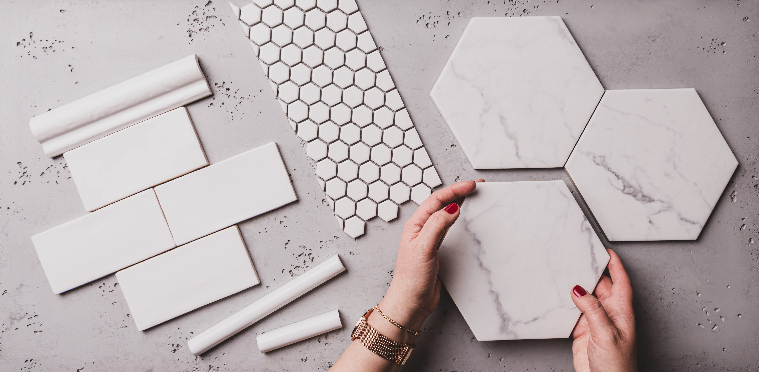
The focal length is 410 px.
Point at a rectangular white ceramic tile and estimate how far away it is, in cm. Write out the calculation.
Location: (120, 106)
Edges: (35, 138), (202, 74)
Apparent size = sqrt((202 - 35)**2 + (138 - 74)**2) = 179 px
Real size ~ 19.2 cm
Distance = focal length * real size / apparent size = 410 * 19.2 / 179 = 44.0 cm
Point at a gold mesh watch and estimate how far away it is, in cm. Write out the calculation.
Location: (380, 342)
Edges: (356, 326), (407, 360)
Apparent size = sqrt((407 - 356)**2 + (360 - 326)**2) = 61 px
Real size ~ 6.2 cm
Distance = focal length * real size / apparent size = 410 * 6.2 / 61 = 41.7 cm
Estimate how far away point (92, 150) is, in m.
0.437
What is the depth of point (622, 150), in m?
0.448
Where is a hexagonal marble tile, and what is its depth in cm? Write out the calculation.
Location: (521, 259)
Edges: (489, 340), (548, 181)
Apparent size = sqrt((548 - 489)**2 + (340 - 181)**2) = 170 px
Real size ~ 18.3 cm
Distance = focal length * real size / apparent size = 410 * 18.3 / 170 = 44.1 cm
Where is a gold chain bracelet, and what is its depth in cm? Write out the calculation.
Location: (396, 323)
Edges: (374, 308), (421, 335)
Apparent size = sqrt((421 - 374)**2 + (335 - 308)**2) = 54 px
Real size ~ 5.6 cm
Distance = focal length * real size / apparent size = 410 * 5.6 / 54 = 42.5 cm
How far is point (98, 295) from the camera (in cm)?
45.4
